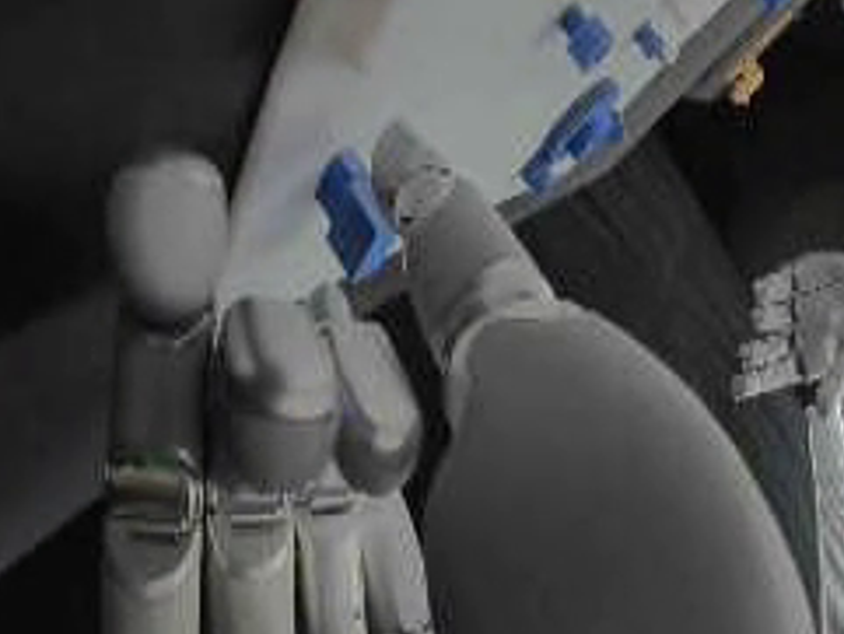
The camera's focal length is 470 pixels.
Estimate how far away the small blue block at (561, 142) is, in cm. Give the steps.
Physical size ≈ 7.0 cm
Edges: (524, 167), (617, 105)
Size in the image = sqrt((617 - 524)^2 + (167 - 105)^2) = 112 px
Depth = focal length * physical size / size in the image = 470 * 7.0 / 112 = 29.4 cm
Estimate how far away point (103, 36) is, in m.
0.057
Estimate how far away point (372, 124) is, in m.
0.127
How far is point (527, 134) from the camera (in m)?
0.249
